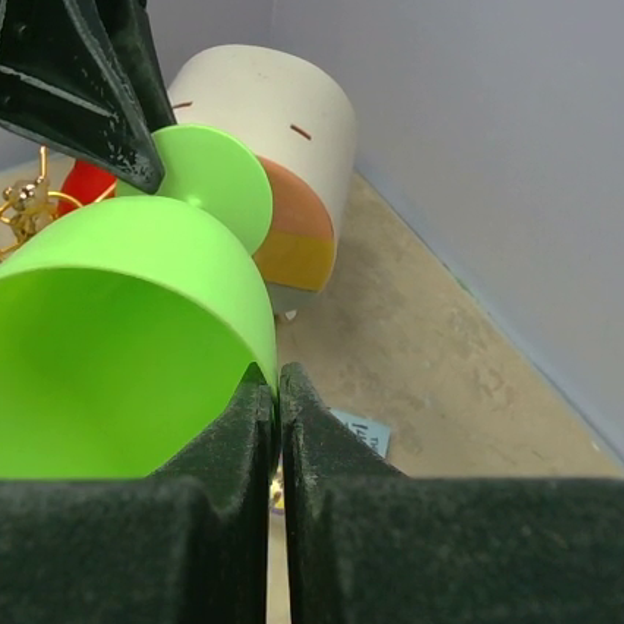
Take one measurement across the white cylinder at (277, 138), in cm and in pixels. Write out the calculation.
Physical size ≈ 23.6 cm
Edge pixels: (230, 45), (335, 250)
Apparent size = √((335 - 230)² + (250 - 45)²) = 230 px
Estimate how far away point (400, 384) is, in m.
0.67
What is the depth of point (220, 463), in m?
0.09
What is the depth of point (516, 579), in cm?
3.1
